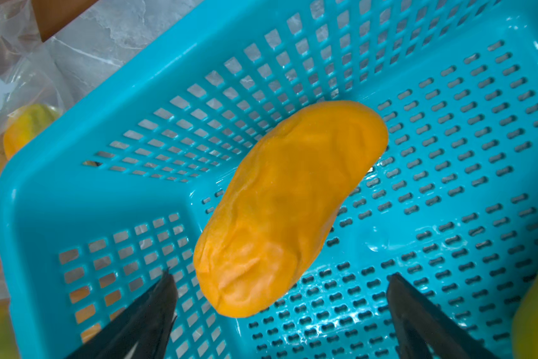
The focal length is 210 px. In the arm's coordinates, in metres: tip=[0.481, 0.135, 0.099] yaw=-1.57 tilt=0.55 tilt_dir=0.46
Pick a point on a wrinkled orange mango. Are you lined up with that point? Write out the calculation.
Wrinkled orange mango: at (289, 208)
Going straight down, the gripper lands at: (295, 262)
Error right in the image ≈ -0.003 m
Error up in the image ≈ 0.029 m
Image right, in the arm's axes = (cos(yaw), sin(yaw)) = (cos(-1.57), sin(-1.57)) = (0.001, -1.000)
Image up, in the arm's axes = (-sin(yaw), cos(yaw)) = (1.000, 0.001)
Move = error right · image right + error up · image up = -0.003 · (0.001, -1.000) + 0.029 · (1.000, 0.001) = (0.029, 0.003) m
Target = tip + move = (0.481, 0.135) + (0.029, 0.003) = (0.510, 0.138) m
Distance to move = √(0.029² + 0.003²) = 0.029 m
Lined up (within 0.02 m)? 0.029 ≥ 0.02, so no
